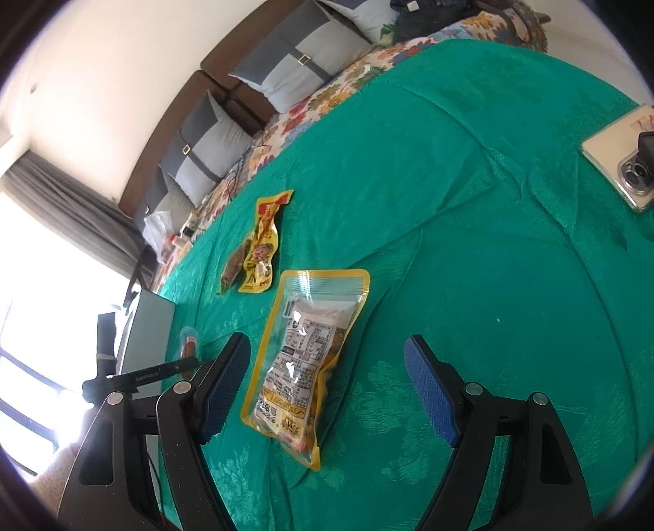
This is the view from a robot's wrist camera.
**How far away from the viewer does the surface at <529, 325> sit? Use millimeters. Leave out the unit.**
100

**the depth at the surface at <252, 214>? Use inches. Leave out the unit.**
17.2

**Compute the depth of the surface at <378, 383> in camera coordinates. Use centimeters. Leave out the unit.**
14.9

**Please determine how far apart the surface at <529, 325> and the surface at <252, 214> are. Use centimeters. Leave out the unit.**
43.3

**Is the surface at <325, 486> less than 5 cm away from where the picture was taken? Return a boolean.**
False

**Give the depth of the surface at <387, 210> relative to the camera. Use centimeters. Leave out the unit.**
21.2

